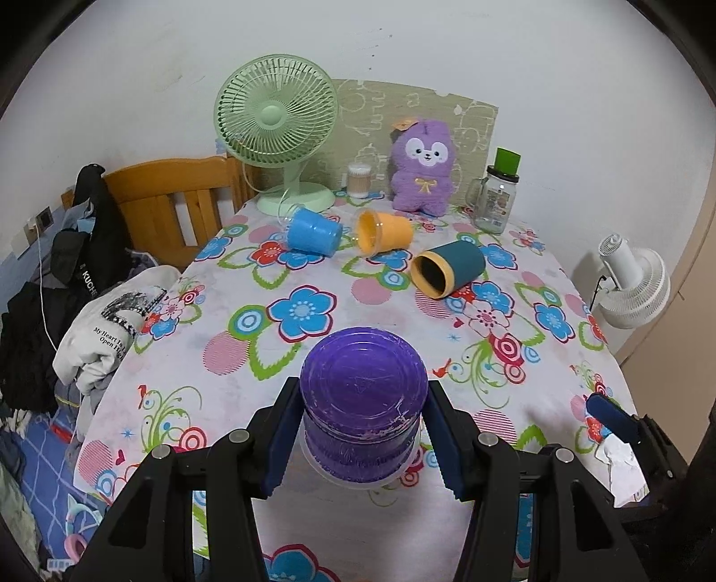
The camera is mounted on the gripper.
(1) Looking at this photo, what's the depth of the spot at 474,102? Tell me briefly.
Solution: The spot at 474,102 has a depth from the camera of 453 millimeters.
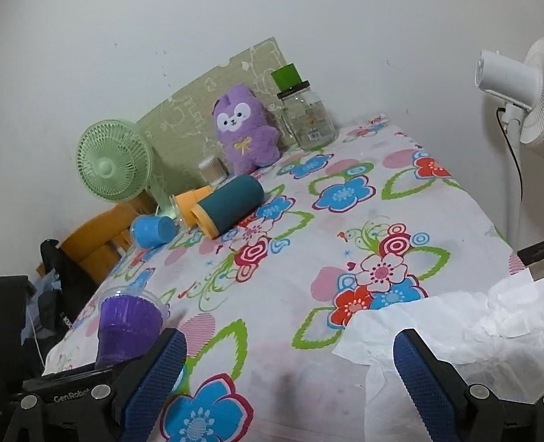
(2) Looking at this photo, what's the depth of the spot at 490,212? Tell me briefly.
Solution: The spot at 490,212 has a depth from the camera of 694 millimeters.
